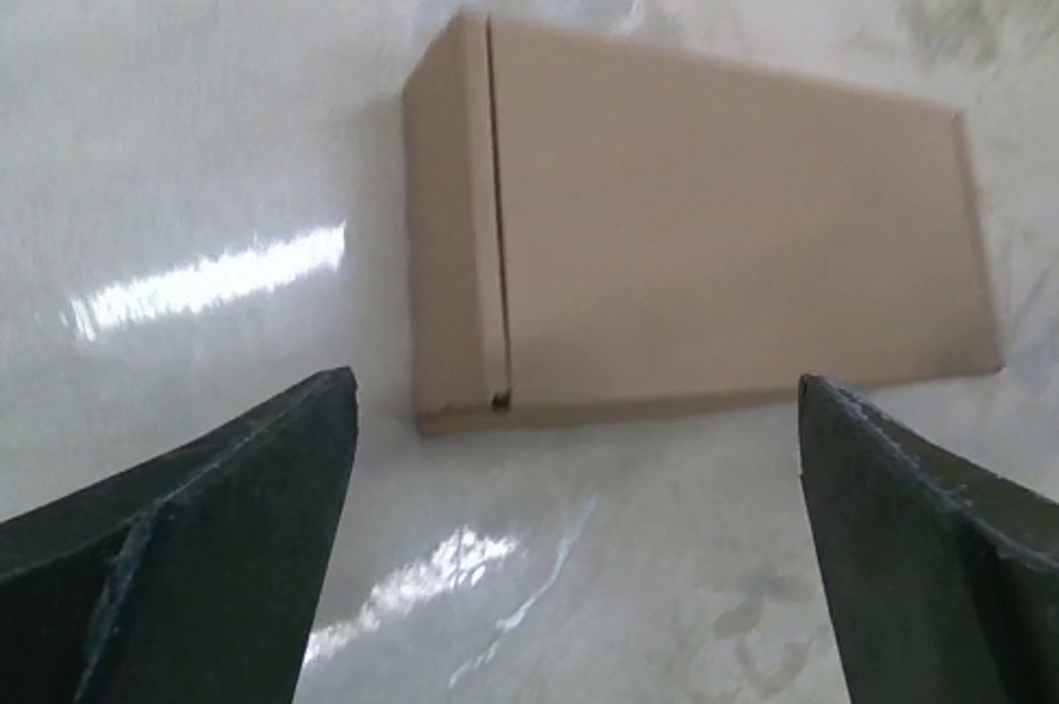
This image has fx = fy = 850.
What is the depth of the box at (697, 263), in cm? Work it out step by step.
Real size ≈ 9.2 cm
Opposite edges: (679, 52), (709, 405)
Size in the image = sqrt((709 - 679)^2 + (405 - 52)^2) = 354 px
Distance = focal length * real size / size in the image = 850 * 9.2 / 354 = 22.1 cm
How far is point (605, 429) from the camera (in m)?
0.250
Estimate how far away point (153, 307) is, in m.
0.194
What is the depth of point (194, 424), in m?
0.193
